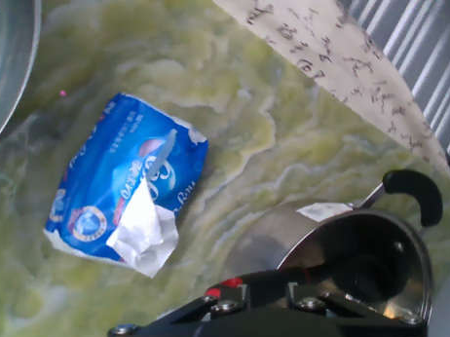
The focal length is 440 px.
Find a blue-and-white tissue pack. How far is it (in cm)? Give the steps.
Location: (131, 174)
Endpoints: (102, 260), (155, 109)
Size in pixels = √((155 − 102)² + (260 − 109)²) = 160 px
Actual size ≈ 14.2 cm
Depth = focal length × actual size / size in pixels = 440 × 14.2 / 160 = 39.0 cm
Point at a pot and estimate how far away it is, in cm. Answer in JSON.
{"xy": [309, 233], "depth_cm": 39.7}
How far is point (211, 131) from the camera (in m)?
0.471
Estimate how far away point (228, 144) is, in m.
0.484
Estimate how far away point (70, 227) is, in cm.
38.4
